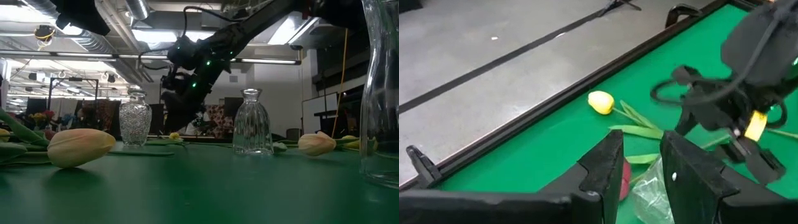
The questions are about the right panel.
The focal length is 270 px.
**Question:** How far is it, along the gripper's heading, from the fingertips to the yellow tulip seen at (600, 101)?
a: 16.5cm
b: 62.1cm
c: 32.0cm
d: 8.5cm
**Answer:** c

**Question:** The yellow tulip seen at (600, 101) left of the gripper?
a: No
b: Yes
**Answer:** b

